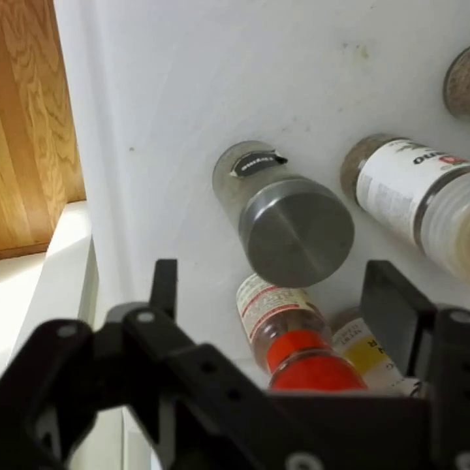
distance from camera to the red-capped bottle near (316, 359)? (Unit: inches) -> 8.9 in.
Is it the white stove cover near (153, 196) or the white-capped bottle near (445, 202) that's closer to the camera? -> The white-capped bottle.
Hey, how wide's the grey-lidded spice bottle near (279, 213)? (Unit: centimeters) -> 4.0 cm.
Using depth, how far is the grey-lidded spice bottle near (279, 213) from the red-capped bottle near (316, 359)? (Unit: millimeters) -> 79 mm.
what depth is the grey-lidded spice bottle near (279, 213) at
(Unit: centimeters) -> 19.1 cm.
